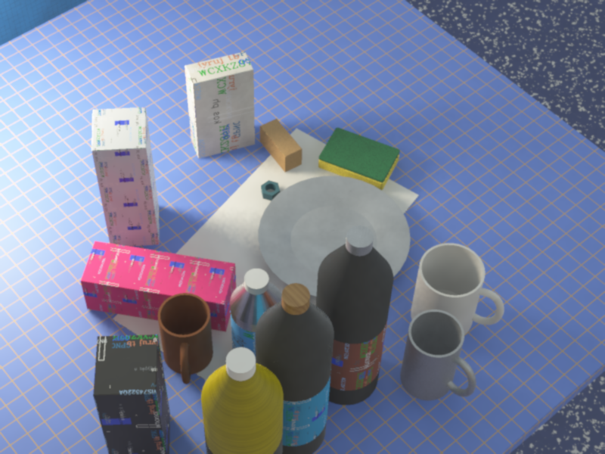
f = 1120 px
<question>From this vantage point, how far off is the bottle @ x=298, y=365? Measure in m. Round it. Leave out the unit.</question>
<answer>1.2</answer>
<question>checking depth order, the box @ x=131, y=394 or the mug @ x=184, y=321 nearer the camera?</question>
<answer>box</answer>
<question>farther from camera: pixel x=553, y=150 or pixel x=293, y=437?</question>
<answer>pixel x=553, y=150</answer>
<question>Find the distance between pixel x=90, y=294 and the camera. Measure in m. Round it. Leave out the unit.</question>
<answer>1.5</answer>
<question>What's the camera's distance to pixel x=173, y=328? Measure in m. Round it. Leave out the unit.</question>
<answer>1.5</answer>
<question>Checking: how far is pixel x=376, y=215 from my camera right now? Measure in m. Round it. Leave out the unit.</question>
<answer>1.6</answer>
